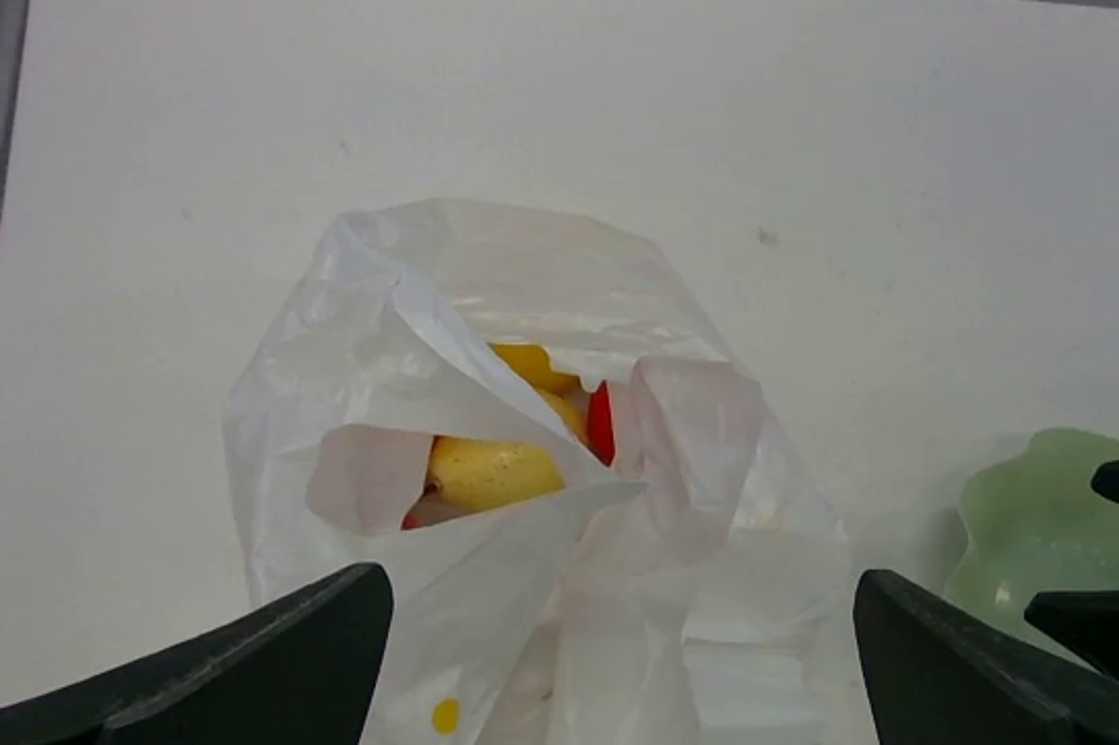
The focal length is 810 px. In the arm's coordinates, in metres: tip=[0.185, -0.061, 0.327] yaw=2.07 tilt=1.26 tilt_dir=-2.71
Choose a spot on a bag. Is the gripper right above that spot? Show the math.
Bag: pixel (593, 715)
Where the gripper would land: (528, 721)
Offset right in the image ≈ 0.032 m
Offset up in the image ≈ 0.003 m
Image right, in the arm's axes = (cos(yaw), sin(yaw)) = (cos(2.07), sin(2.07)) = (-0.479, 0.878)
Image up, in the arm's axes = (-sin(yaw), cos(yaw)) = (-0.878, -0.479)
Move = offset right * image right + offset up * image up = 0.032 * (-0.479, 0.878) + 0.003 * (-0.878, -0.479) = (-0.018, 0.027) m
New position = tip + move = (0.185, -0.061) + (-0.018, 0.027) = (0.167, -0.034) m
Distance to move = sqrt((-0.018)^2 + 0.027^2) = 0.032 m
Lined up (within 0.02 m)? 0.032 >= 0.02, so no
